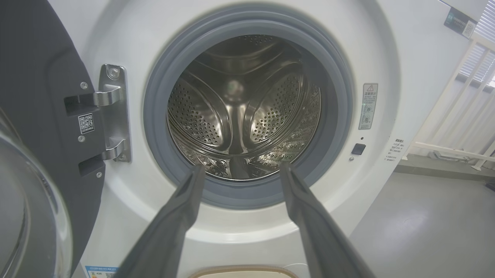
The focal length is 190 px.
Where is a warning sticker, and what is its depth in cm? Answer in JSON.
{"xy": [370, 87], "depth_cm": 28.9}
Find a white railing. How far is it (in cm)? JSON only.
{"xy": [446, 134], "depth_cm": 131.3}
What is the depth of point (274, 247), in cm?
41.5
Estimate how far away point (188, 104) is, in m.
0.56
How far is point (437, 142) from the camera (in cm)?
134.7
